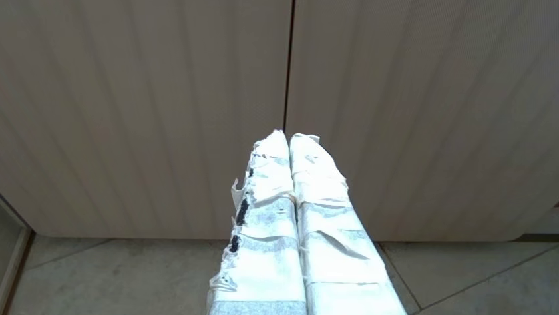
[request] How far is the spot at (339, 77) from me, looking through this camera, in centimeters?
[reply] Somewhere near 44.9 centimeters.
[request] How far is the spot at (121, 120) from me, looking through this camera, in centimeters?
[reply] Somewhere near 49.5 centimeters.
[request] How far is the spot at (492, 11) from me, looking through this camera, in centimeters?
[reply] Somewhere near 39.2 centimeters.
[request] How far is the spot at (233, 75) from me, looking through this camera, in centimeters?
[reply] Somewhere near 44.4 centimeters.
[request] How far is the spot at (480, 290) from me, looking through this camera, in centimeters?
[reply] Somewhere near 76.2 centimeters.
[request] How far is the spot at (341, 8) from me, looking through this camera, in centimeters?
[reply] Somewhere near 38.5 centimeters.
